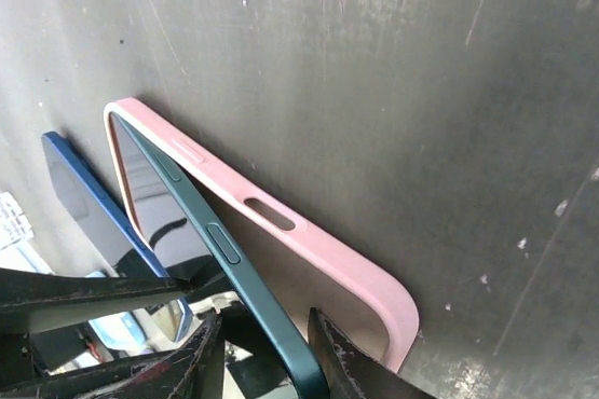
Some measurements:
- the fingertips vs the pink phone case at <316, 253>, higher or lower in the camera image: lower
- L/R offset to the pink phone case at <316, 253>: right by 0.5in
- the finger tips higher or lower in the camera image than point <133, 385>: higher
